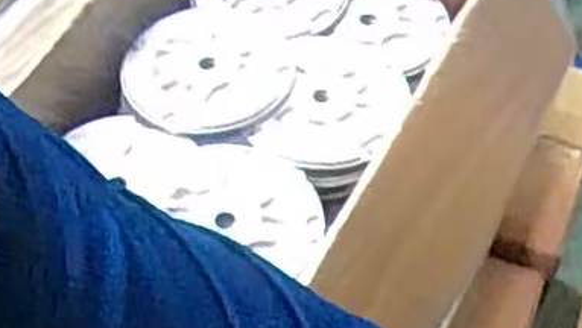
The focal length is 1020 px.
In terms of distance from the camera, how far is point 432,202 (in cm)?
73.0

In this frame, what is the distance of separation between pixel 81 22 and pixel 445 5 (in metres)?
0.328

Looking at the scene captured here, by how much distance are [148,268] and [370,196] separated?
474 mm

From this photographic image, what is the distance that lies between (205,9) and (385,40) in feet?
0.511

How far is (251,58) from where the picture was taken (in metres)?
0.837

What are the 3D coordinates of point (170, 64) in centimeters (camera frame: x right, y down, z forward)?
(-9.7, -8.0, 82.2)

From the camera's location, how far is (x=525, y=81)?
74.5 cm

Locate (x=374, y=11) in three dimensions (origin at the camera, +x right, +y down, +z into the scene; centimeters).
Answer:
(7.3, -13.3, 90.0)

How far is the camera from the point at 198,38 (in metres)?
0.839

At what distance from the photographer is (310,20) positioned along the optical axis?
2.874 feet

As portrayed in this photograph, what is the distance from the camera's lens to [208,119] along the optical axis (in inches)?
31.72

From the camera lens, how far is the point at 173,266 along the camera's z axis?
0.934ft

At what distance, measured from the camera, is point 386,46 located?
872 millimetres

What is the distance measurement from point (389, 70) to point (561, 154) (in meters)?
0.225

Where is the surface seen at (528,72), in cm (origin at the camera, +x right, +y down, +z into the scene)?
(17.2, -6.7, 74.8)

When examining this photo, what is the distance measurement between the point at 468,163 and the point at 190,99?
0.226m

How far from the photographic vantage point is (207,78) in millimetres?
820

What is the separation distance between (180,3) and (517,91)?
11.95 inches

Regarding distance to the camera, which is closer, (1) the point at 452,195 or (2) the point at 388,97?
(1) the point at 452,195
